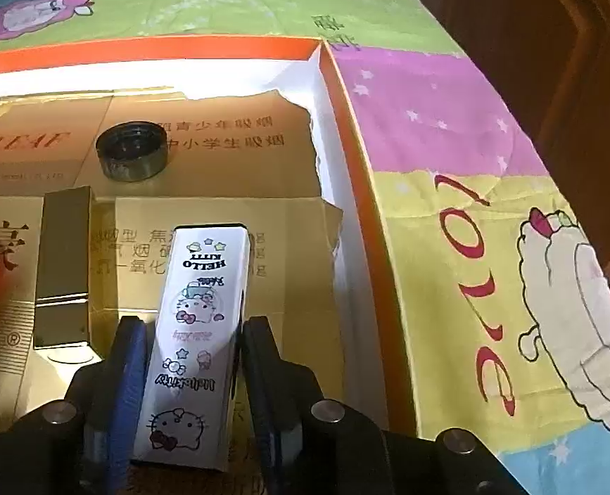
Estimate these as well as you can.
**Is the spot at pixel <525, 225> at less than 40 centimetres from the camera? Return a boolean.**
true

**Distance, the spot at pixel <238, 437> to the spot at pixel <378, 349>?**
about 4.8 centimetres

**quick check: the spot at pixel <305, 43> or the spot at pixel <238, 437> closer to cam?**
the spot at pixel <238, 437>

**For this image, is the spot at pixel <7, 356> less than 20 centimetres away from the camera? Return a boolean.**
true

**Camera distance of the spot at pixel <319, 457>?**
about 7.9 centimetres

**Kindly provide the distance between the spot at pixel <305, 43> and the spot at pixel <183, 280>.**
about 14.1 centimetres

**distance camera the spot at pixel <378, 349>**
about 12.4 centimetres

